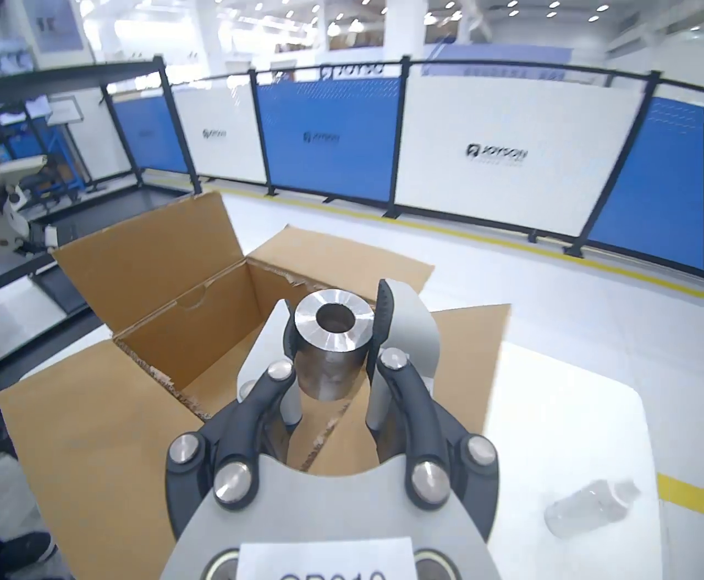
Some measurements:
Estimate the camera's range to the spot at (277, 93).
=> 240.2cm
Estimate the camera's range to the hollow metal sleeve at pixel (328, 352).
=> 10.5cm
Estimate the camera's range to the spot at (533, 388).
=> 41.7cm
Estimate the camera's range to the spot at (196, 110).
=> 282.5cm
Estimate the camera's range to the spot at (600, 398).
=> 39.4cm
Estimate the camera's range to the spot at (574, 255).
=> 183.5cm
